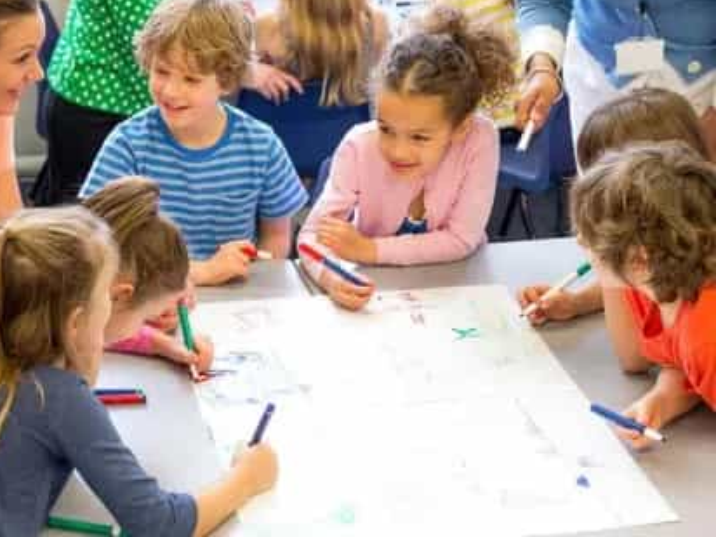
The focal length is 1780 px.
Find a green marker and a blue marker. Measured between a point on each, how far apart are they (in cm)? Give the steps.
Green marker: at (188, 336), depth ~ 293.8 cm
Blue marker: at (626, 423), depth ~ 271.7 cm
Difference across the image ~ 69.3 cm
Depth difference = 293.8 - 271.7 = 22.1 cm
Straight-line distance = sqrt(difference across the image**2 + depth difference**2) = sqrt(69.3**2 + 22.1**2) = 72.7 cm
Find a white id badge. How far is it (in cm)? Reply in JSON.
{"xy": [638, 56], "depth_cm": 343.0}
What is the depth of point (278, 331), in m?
3.05
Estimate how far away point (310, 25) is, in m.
4.59
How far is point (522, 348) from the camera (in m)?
3.00
